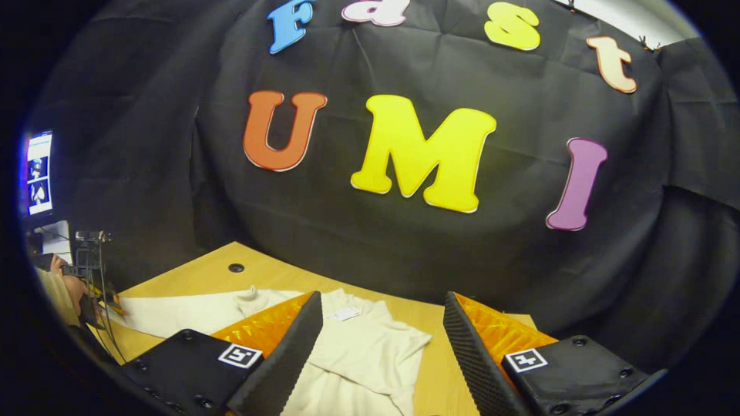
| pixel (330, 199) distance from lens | 32 inches |
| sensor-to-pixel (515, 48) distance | 23 inches |
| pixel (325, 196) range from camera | 32 inches |
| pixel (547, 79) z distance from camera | 22 inches |
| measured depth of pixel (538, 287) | 27 inches |
